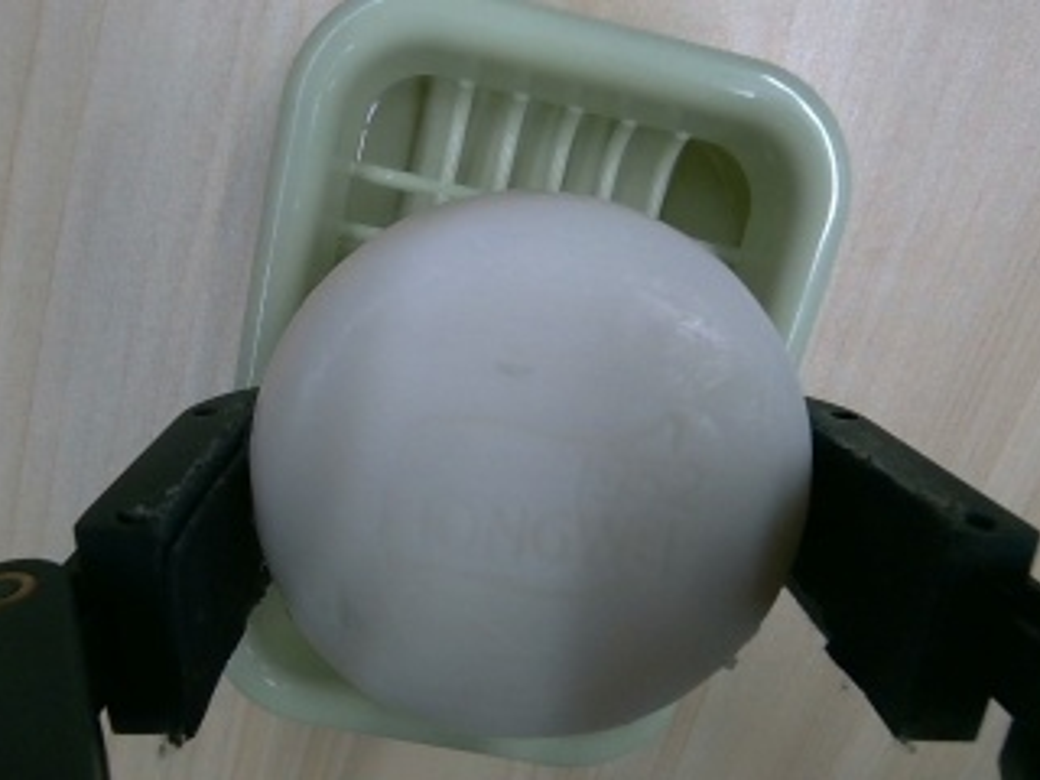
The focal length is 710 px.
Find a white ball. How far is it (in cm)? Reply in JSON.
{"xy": [531, 446], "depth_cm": 7.1}
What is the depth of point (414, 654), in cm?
7.7
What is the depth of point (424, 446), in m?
0.07
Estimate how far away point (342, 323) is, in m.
0.07
